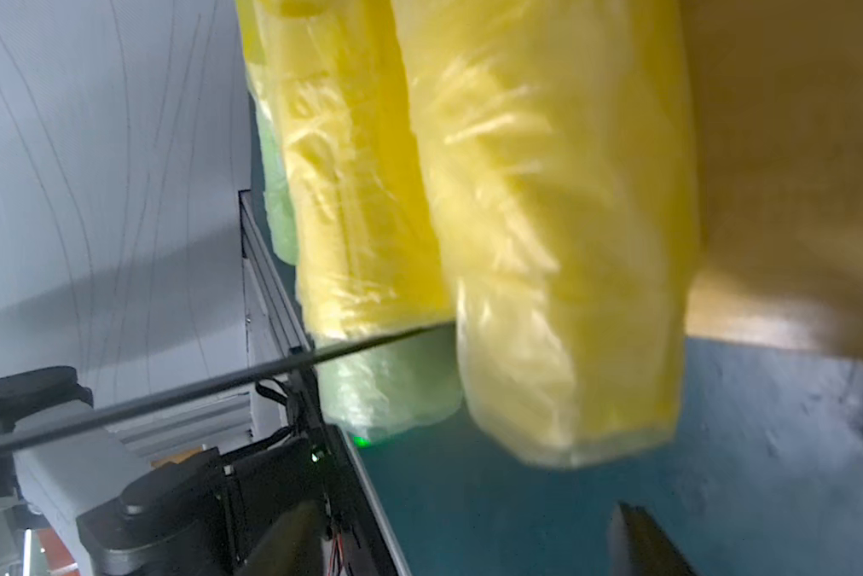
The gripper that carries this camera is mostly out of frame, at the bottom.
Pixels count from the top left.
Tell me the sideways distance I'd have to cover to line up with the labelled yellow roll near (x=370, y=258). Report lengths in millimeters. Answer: 21 millimeters to the left
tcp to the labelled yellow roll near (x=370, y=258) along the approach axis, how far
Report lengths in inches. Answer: 2.5 inches
